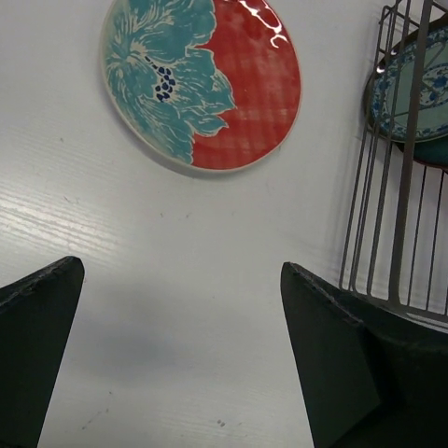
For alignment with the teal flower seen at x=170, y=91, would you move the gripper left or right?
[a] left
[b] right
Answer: [a]
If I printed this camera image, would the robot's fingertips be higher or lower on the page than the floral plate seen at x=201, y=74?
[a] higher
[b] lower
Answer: [b]
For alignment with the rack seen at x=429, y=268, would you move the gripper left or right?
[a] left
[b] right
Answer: [b]
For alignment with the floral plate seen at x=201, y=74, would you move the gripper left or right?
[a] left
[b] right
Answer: [b]
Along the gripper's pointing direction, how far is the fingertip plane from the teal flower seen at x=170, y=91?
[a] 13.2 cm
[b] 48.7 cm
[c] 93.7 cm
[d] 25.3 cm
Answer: [d]
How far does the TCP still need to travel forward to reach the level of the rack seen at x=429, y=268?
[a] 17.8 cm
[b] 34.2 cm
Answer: [a]
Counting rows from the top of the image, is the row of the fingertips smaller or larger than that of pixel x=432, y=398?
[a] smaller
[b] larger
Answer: [a]
